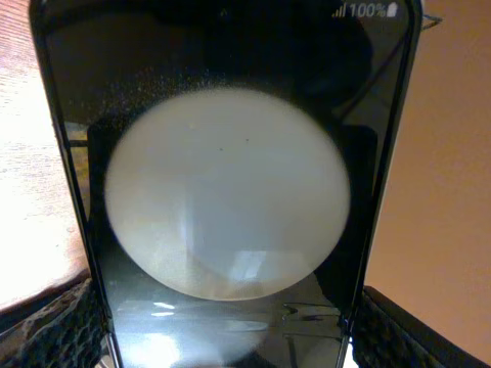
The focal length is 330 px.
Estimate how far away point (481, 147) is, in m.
0.730
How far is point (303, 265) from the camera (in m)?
0.087
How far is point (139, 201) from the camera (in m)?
0.079
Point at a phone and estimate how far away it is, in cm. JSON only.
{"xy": [225, 98], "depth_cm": 7.0}
